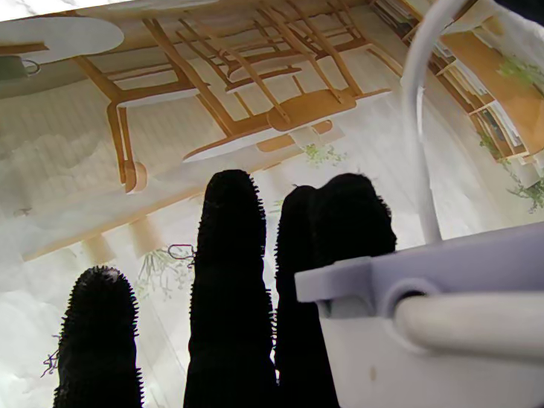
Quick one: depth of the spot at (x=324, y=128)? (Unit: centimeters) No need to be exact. 70 cm
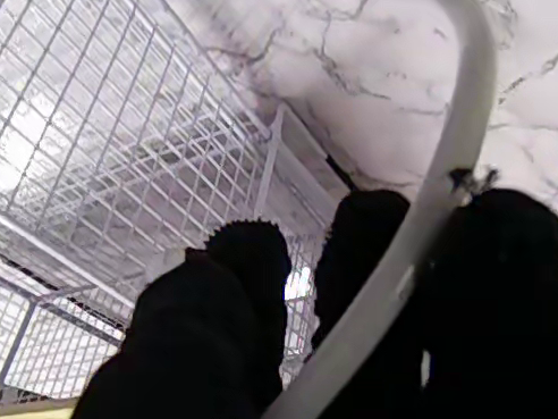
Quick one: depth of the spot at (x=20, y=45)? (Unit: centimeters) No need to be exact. 38 cm
